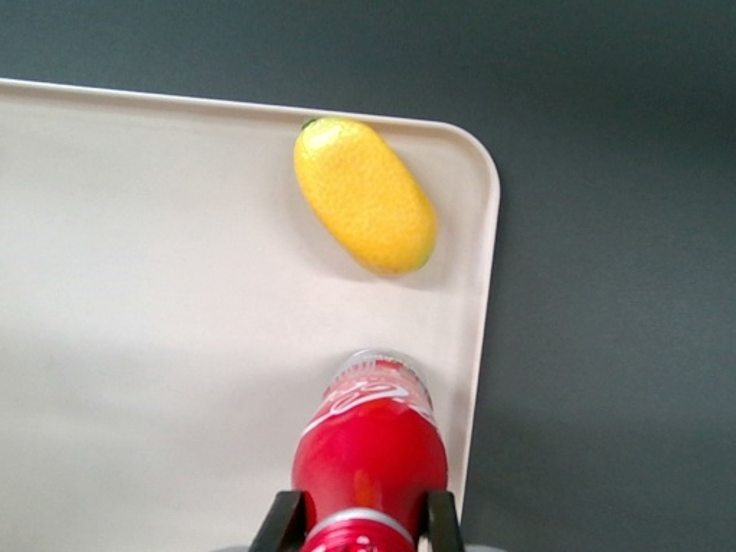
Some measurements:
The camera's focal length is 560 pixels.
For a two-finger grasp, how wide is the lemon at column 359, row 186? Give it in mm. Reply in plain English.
The lemon at column 359, row 186 is roughly 47 mm across.
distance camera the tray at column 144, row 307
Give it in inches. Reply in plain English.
The camera sees the tray at column 144, row 307 at a depth of 11.8 in.
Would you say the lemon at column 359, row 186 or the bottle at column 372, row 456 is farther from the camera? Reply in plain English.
When the lemon at column 359, row 186 and the bottle at column 372, row 456 are compared by camera distance, the farther is the lemon.
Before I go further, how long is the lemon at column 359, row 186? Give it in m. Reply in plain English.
In the real world, the longest dimension of the lemon at column 359, row 186 is about 0.086 m.
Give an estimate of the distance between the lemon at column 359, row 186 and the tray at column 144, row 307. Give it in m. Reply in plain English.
The distance from the lemon at column 359, row 186 to the tray at column 144, row 307 is 0.138 m.
